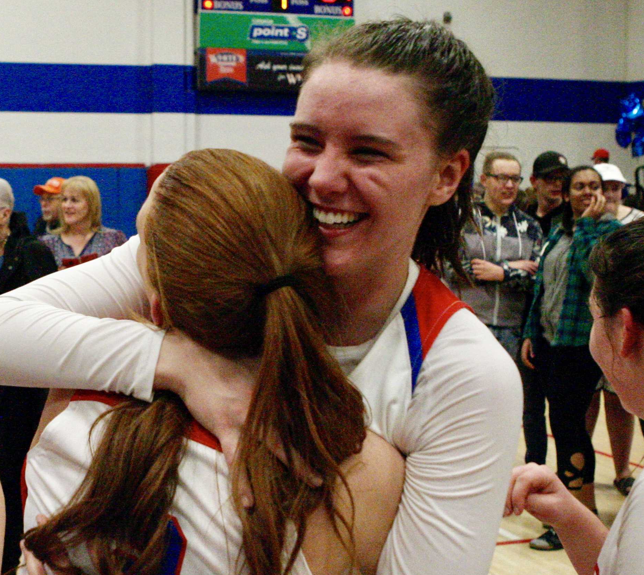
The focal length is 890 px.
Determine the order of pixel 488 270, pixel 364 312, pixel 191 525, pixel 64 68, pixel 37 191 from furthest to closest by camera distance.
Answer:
1. pixel 64 68
2. pixel 37 191
3. pixel 488 270
4. pixel 364 312
5. pixel 191 525

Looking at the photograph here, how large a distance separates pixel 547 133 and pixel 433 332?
10391 mm

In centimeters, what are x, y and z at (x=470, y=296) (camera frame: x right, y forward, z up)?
(78, 472, -5)

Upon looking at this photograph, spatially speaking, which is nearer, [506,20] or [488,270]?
[488,270]

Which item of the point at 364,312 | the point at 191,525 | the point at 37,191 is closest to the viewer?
the point at 191,525

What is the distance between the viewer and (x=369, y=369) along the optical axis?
1213 mm

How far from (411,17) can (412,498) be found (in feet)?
30.6

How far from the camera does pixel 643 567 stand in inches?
43.5

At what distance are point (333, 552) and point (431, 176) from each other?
0.55 metres

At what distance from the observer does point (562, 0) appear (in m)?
11.0

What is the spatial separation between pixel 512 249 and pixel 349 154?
12.2 feet

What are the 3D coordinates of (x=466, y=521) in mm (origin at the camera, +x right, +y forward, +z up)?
(172, 1061, -277)

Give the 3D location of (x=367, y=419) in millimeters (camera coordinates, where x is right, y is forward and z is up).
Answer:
(57, 1134, -167)

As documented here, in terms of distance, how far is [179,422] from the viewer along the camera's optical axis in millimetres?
1040

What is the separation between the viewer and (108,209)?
9543 millimetres

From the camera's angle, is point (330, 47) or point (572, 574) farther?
point (572, 574)

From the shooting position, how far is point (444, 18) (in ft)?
34.2

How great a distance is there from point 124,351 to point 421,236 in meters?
0.60

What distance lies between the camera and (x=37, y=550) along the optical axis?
3.32 ft

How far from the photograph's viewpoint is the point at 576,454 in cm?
402

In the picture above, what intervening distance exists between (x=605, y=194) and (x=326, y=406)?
468 cm

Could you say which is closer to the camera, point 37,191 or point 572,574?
point 572,574

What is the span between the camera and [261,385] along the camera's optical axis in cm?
101
